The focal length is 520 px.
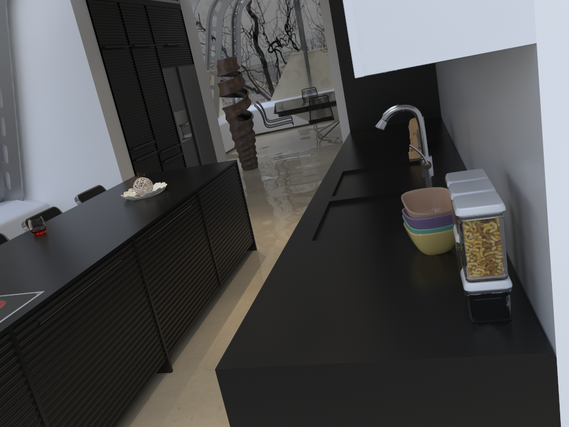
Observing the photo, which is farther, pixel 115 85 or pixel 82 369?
pixel 115 85

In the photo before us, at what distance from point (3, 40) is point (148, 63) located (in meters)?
1.56

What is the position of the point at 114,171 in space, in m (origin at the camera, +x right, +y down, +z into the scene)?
(-1.76, -0.43, 5.40)

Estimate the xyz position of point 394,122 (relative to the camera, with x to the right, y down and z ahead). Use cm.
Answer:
(100, -83, 472)

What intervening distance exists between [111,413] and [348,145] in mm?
2596

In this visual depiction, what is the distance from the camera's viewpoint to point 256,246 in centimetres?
490

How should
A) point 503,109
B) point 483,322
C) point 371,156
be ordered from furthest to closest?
point 371,156, point 503,109, point 483,322

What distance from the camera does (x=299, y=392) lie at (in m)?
1.33

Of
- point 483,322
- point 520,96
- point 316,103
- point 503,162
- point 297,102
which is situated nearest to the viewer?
point 520,96

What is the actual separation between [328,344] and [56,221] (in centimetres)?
277

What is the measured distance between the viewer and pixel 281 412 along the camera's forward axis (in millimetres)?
1365

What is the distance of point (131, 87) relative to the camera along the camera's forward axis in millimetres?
5774

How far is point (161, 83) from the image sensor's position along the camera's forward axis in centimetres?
644

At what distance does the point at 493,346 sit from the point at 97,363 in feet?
6.07

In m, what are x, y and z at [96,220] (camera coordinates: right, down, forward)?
(-1.21, 0.05, 3.35)

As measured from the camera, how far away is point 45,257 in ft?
8.99

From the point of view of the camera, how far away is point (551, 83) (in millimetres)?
995

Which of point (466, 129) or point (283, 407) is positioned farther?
point (466, 129)

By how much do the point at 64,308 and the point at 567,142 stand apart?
2.01 m

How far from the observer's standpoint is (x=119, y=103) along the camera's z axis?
5.51 m

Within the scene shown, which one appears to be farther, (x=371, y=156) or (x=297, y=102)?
(x=297, y=102)

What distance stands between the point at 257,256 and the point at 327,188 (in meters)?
1.82

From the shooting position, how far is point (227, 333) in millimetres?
3372
